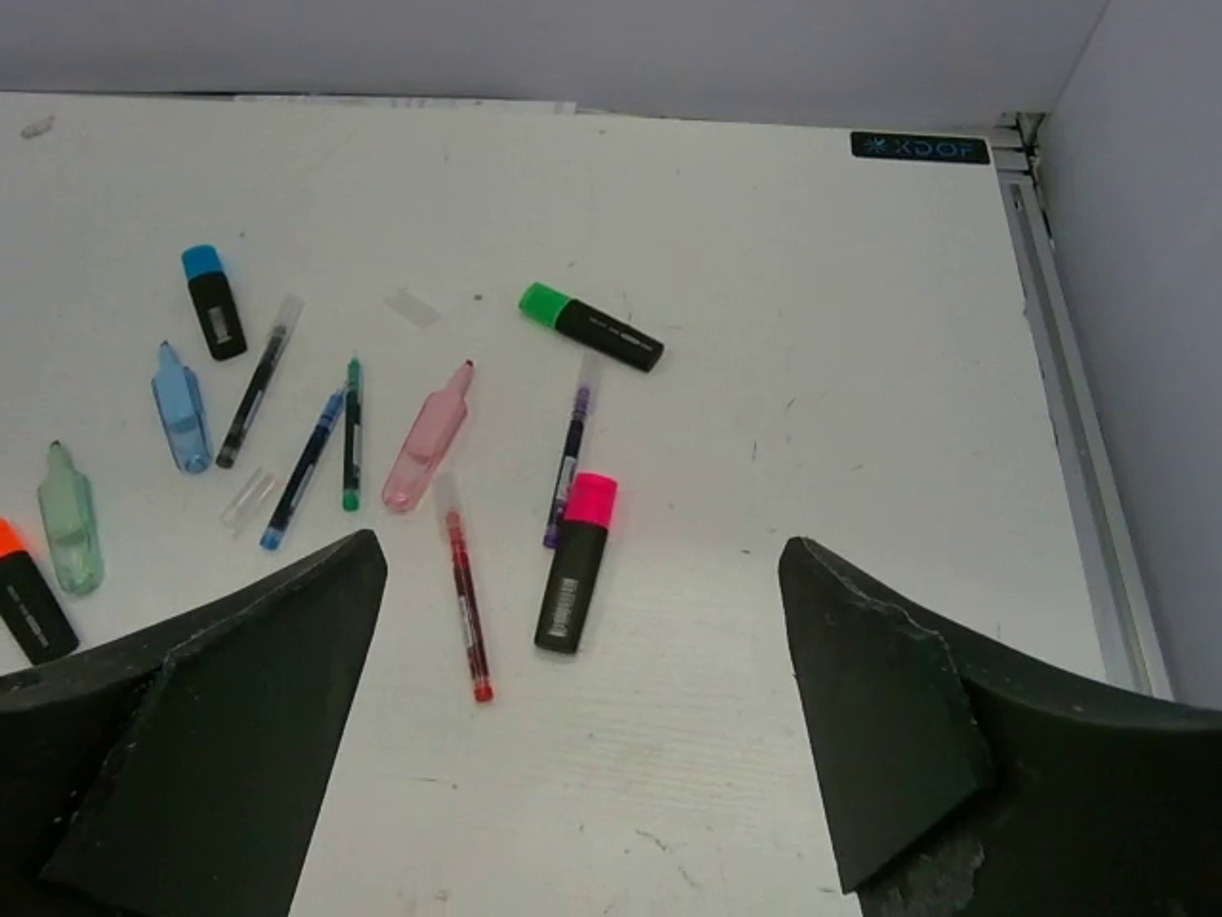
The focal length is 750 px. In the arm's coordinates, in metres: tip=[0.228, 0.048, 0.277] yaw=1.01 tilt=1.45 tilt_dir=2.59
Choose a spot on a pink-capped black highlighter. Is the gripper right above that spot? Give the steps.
Pink-capped black highlighter: pixel (571, 579)
Where the gripper would land: (625, 783)
Offset right in the picture ~ -0.028 m
Offset up in the picture ~ 0.103 m
Picture right, in the arm's axes = (cos(yaw), sin(yaw)) = (cos(1.01), sin(1.01)) = (0.532, 0.847)
Picture up, in the arm's axes = (-sin(yaw), cos(yaw)) = (-0.847, 0.532)
Move = offset right * picture right + offset up * picture up = -0.028 * (0.532, 0.847) + 0.103 * (-0.847, 0.532) = (-0.102, 0.031) m
New position = tip + move = (0.228, 0.048) + (-0.102, 0.031) = (0.126, 0.079) m
Distance to move = sqrt((-0.102)**2 + 0.031**2) = 0.107 m
Lined up (within 0.02 m)? 0.107 >= 0.02, so no
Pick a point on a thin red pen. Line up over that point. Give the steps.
Thin red pen: pixel (464, 604)
Where the gripper would land: (625, 783)
Offset right in the picture ~ -0.089 m
Offset up in the picture ~ 0.092 m
Picture right, in the arm's axes = (cos(yaw), sin(yaw)) = (cos(1.01), sin(1.01)) = (0.532, 0.847)
Picture up, in the arm's axes = (-sin(yaw), cos(yaw)) = (-0.847, 0.532)
Move = offset right * picture right + offset up * picture up = -0.089 * (0.532, 0.847) + 0.092 * (-0.847, 0.532) = (-0.125, -0.026) m
New position = tip + move = (0.228, 0.048) + (-0.125, -0.026) = (0.103, 0.022) m
Distance to move = sqrt((-0.125)**2 + (-0.026)**2) = 0.128 m
Lined up before moving (within 0.02 m)? 0.128 >= 0.02, so no
